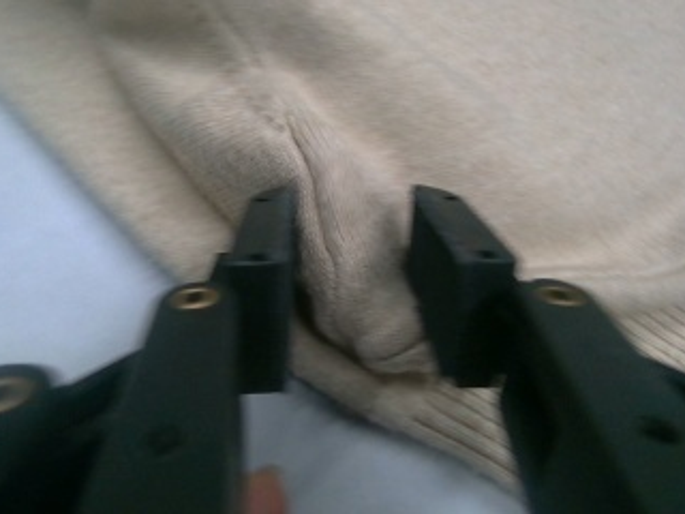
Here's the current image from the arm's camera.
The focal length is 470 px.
Operator: what's the gap in depth from the point at [266, 180] to the point at [613, 22]
A rough figure will do.
Robot: 0.09 m
Operator: Given the point at [476, 121] and the point at [161, 157], return the one closer to the camera.
Robot: the point at [161, 157]
Operator: If I'm looking through this camera, how far away is the point at [63, 195]? A rough figure will do.
Robot: 0.11 m
Operator: Between the point at [476, 121] and the point at [63, 195], how far is it? A rough figure will do.
Robot: 0.11 m
Operator: How far back from the lens is the point at [28, 125]? A rough figure will do.
Robot: 0.12 m
